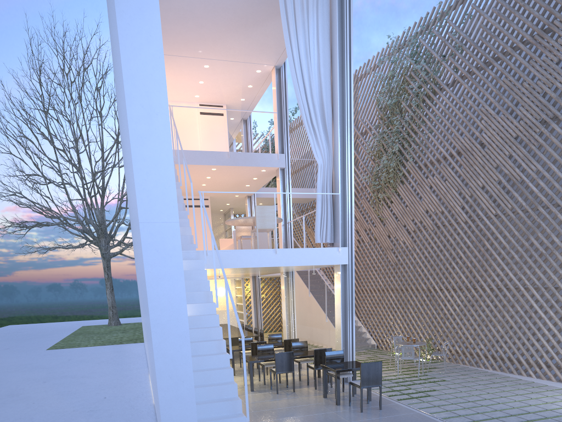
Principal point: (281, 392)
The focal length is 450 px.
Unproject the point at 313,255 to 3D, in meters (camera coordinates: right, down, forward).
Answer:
(0.31, -1.34, 4.42)

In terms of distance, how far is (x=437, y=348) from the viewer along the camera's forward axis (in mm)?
6032

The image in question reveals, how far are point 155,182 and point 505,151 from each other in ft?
13.5

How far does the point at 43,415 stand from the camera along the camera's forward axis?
416 centimetres

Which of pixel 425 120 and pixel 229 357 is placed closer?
pixel 229 357

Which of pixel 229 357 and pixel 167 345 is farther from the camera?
pixel 229 357

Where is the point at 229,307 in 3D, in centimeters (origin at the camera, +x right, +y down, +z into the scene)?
(-72, -119, 631)

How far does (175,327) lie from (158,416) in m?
0.78

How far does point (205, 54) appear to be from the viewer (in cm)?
531

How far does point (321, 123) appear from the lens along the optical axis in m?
4.34

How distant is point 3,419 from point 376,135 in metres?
5.95

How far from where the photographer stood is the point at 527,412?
139 inches

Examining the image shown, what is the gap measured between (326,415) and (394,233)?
3846 mm

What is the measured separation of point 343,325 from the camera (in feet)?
15.6

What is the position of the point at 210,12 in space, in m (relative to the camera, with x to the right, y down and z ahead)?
(-0.70, -3.80, 4.51)

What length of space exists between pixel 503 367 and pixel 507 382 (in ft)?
1.91

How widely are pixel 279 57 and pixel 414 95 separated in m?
1.75

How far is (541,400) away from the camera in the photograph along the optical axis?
3.84m

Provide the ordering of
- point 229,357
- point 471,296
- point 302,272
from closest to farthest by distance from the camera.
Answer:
point 229,357 < point 471,296 < point 302,272

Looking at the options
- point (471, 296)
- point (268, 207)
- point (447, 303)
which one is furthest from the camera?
point (447, 303)

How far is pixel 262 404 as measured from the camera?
4.12 meters

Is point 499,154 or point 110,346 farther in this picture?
point 110,346

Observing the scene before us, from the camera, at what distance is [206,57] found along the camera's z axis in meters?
5.39
